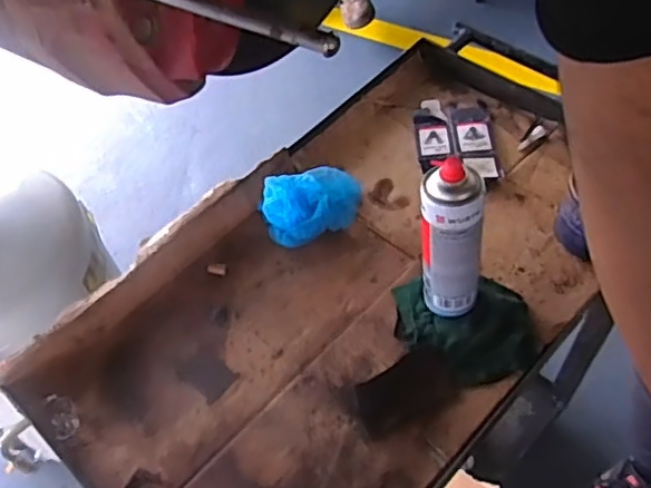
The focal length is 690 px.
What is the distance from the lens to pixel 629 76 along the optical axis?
211 millimetres

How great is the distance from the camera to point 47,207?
116.9cm

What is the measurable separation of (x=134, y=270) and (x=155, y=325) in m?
0.077

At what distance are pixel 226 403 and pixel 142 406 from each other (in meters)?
0.102

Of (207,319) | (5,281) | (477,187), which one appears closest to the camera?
(477,187)

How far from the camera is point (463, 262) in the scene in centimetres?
77.2

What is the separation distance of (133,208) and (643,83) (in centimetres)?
199.1

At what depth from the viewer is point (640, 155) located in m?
0.229

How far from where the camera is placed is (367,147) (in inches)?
40.67

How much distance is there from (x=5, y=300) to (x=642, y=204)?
41.59 inches

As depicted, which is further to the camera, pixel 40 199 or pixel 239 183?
pixel 40 199

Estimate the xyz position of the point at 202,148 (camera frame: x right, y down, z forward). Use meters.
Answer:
(-0.402, -0.311, 2.229)

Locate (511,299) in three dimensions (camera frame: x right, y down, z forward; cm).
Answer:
(22.3, 6.6, 83.2)

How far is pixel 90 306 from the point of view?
2.786ft

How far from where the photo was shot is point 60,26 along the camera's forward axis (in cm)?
24.9

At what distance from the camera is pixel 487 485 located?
132.5 centimetres

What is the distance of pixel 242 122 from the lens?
2.272 meters

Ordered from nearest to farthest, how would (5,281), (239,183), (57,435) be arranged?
(57,435) → (239,183) → (5,281)

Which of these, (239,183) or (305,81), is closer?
(239,183)

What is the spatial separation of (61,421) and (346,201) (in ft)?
1.505

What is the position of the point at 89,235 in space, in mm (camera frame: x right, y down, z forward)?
(-420, -15, 1207)

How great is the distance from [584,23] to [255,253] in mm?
759

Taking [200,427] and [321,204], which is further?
[321,204]
